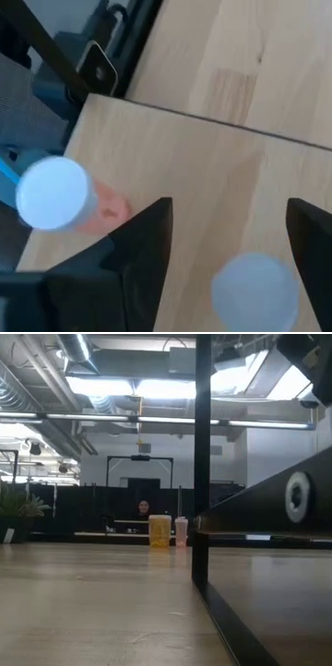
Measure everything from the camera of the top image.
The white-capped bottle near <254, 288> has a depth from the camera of 3.5 inches.
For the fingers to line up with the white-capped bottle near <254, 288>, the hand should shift 0.2 inches right.
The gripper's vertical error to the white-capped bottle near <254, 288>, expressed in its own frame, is 0.4 inches down.
